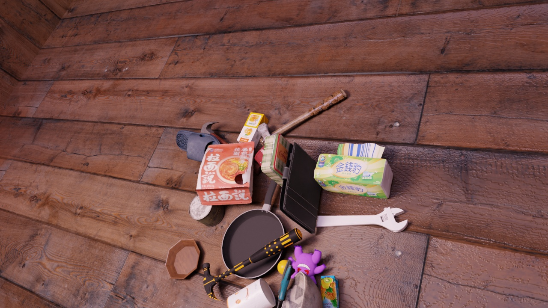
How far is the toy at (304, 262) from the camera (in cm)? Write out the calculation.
Edge pixels: (288, 258), (325, 266)
Actual size ≈ 10.2 cm
Apparent size = √((325 - 288)² + (266 - 258)²) = 38 px
Focal length ≈ 390 px
Depth = focal length · actual size / apparent size = 390 · 10.2 / 38 = 104.7 cm
